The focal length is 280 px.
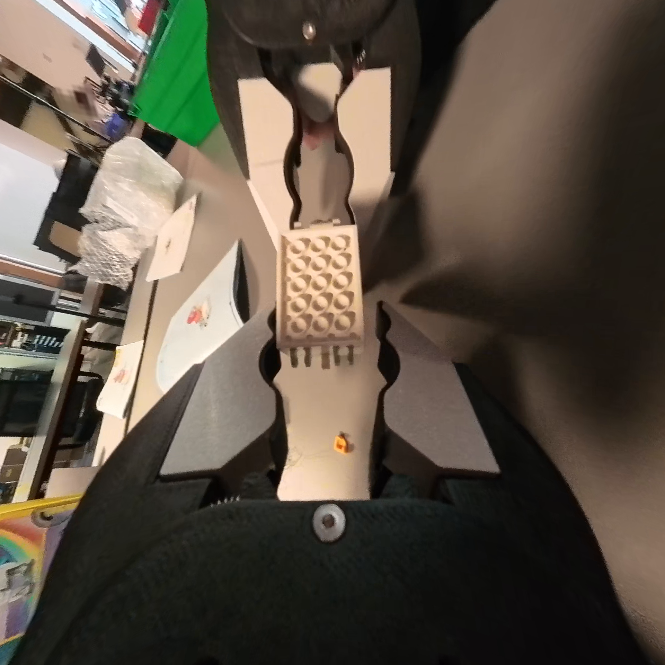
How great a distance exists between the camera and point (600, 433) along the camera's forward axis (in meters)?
0.093

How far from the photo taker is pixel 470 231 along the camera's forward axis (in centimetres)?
13.8

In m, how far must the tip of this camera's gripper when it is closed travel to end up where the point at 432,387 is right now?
0.081

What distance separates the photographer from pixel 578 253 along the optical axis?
107mm

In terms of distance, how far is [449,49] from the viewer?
0.171 m

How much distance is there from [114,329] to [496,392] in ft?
17.785

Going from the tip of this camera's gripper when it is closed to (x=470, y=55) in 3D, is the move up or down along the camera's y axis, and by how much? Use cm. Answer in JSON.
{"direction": "up", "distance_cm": 14.4}

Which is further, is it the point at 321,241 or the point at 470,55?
the point at 470,55

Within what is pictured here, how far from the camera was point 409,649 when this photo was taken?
3.8 cm

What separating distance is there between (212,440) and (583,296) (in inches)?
5.25

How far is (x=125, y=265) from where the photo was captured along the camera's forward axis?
22.69 inches

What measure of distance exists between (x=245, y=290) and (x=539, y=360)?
24.2 cm

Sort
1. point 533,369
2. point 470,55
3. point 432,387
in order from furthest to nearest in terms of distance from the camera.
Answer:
point 470,55 → point 533,369 → point 432,387

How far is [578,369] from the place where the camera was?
0.100 m

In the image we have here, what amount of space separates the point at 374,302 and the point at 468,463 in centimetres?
11.3

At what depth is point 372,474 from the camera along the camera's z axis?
0.469 ft

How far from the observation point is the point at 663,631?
0.249 ft

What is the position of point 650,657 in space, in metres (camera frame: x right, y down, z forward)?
(0.087, 0.089, 0.076)

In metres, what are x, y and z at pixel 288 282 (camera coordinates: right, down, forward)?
(-0.017, -0.019, 0.109)

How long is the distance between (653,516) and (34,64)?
8.272 metres

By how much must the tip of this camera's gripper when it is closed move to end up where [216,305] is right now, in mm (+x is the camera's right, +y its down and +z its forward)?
(-116, -12, 126)

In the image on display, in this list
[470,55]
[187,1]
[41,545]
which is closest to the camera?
[470,55]

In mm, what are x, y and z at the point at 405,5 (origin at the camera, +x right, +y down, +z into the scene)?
(30, -136, 116)

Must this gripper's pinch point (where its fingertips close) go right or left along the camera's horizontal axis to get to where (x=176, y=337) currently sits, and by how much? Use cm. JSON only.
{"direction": "left", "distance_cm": 18.5}

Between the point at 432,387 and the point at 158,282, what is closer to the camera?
the point at 432,387

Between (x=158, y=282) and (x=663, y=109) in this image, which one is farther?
(x=158, y=282)
